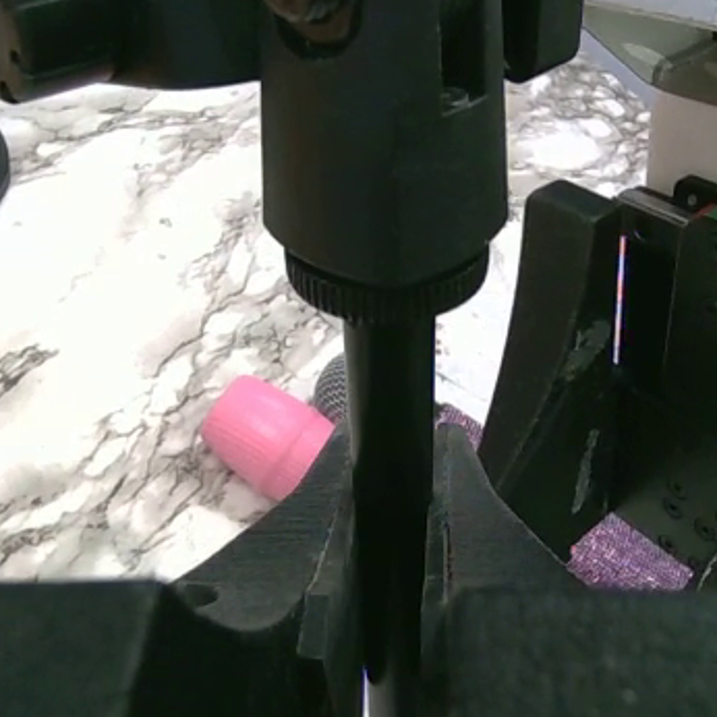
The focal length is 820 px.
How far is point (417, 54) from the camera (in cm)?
6.4
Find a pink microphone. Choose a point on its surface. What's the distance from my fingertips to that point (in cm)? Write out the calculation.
Where the fingertips would meet: at (405, 442), depth: about 14.9 cm
Pink microphone: at (266, 434), depth: about 35.5 cm
Ahead = object depth - fingertip depth = 35.5 - 14.9 = 20.6 cm
Right of the fingertips: about -7.0 cm
Down from the fingertips: about 2.2 cm
Distance = sqrt(ahead^2 + right^2 + down^2) = sqrt(20.6^2 + (-7.0)^2 + 2.2^2) = 21.9 cm
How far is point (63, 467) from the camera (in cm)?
35.6
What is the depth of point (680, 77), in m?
0.15
